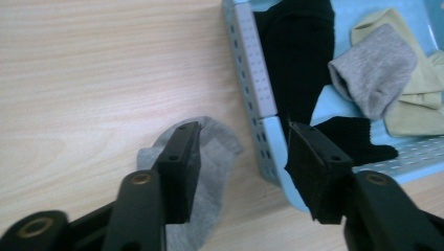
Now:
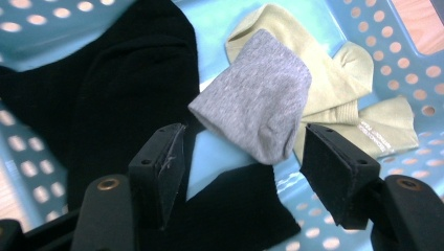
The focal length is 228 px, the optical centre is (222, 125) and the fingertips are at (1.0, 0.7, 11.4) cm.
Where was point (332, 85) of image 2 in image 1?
[424, 77]
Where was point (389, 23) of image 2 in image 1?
out of view
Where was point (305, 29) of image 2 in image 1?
[410, 33]
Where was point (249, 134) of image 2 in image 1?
[365, 92]
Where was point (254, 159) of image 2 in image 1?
[361, 111]
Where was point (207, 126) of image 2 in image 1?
[335, 80]
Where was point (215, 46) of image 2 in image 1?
[342, 31]
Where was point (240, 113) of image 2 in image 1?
[361, 76]
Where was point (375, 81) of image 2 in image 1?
out of view
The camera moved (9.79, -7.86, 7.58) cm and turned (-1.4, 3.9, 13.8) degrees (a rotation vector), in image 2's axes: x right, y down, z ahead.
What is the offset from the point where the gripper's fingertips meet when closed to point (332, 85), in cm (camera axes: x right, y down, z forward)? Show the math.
In image 1: (424, 77)
Lens distortion: small
Corrected for the turn = (424, 77) rotated by (1.4, -3.9, -13.8) degrees = (383, 31)
Disparity in y = 31 - 85 = -54 px
Pixels from centre = 31 - 125 = -94 px
Depth = (focal length × move down - pixels from centre × move ahead) / disparity = (228 × (-7.86) - (-94) × 7.58) / (-54) = (-1792.08 - (-712.52)) / (-54) = -1079.56 / (-54) = 20.0 cm
Right of the camera = (x - centre x) × depth / focal length = (332 - 222) × 20.0 / 228 = 9.6 cm
Down from the camera = (y - centre y) × depth / focal length = (85 - 125) × 20.0 / 228 = -3.5 cm
From the fingertips = (right, down, depth) - fingertips = (9.6, -3.5, 20.0) - (1.0, 0.7, 11.4) = (8.6, -4.2, 8.6) cm
If I closed now, would that point be between the fingertips? no
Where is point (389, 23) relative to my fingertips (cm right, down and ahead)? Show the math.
In image 1: out of view, so can't triangulate
Depth ≈ 18.6 cm
Right of the camera ≈ 13.8 cm
Down from the camera ≈ -8.4 cm
From the fingertips = (right, down, depth) - fingertips = (13.8, -8.4, 18.6) - (1.0, 0.7, 11.4) = (12.8, -9.1, 7.2) cm
If I closed now, would that point be between the fingertips? no
